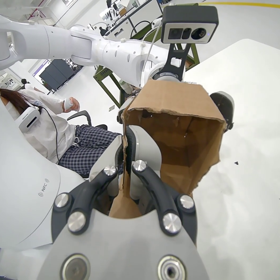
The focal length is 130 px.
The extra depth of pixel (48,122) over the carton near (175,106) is 0.581 metres.
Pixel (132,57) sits 0.298 metres from the camera.
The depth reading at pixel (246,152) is 0.312 metres.
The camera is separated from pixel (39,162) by 0.267 metres.
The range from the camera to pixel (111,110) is 2.193 metres.
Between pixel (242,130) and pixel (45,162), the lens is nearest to pixel (45,162).
